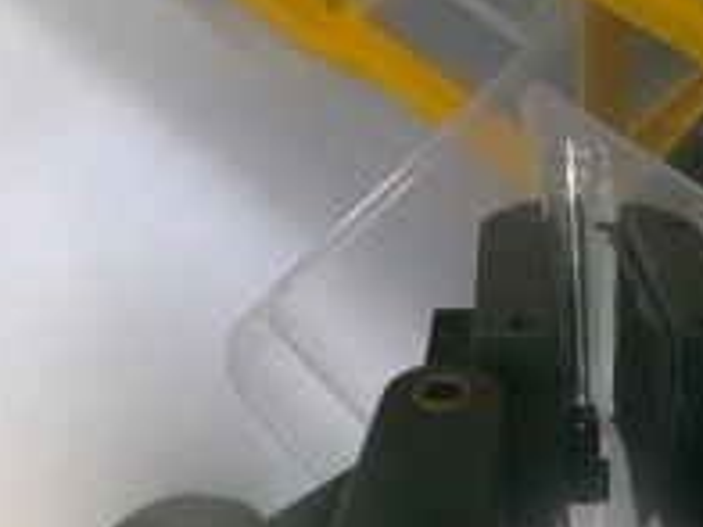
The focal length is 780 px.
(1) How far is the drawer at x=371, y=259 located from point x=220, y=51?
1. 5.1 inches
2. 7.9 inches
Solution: 2.
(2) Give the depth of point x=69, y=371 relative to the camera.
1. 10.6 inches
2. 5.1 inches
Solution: 1.
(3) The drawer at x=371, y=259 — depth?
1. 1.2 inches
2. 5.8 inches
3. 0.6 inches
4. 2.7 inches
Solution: 2.
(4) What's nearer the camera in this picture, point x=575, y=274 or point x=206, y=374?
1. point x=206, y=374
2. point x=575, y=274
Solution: 2.
